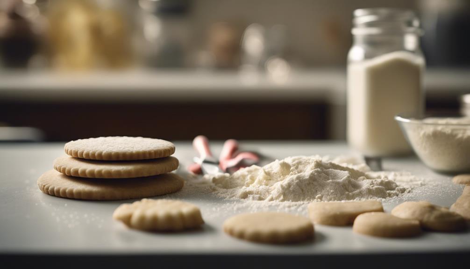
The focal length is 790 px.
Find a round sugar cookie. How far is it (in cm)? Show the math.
Location: (108, 186)
Opposite edges: (39, 186), (182, 185)
Apparent size = sqrt((182 - 39)**2 + (186 - 185)**2) = 143 px
True size ~ 8.4 cm
Depth = focal length * true size / apparent size = 790 * 8.4 / 143 = 46.4 cm
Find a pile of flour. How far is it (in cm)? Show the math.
Location: (306, 181)
Opposite edges: (212, 181), (409, 186)
Apparent size = sqrt((409 - 212)**2 + (186 - 181)**2) = 197 px
True size ~ 11.7 cm
Depth = focal length * true size / apparent size = 790 * 11.7 / 197 = 46.9 cm
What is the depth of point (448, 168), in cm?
51.5
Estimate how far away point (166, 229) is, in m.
0.41
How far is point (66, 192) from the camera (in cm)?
45.7
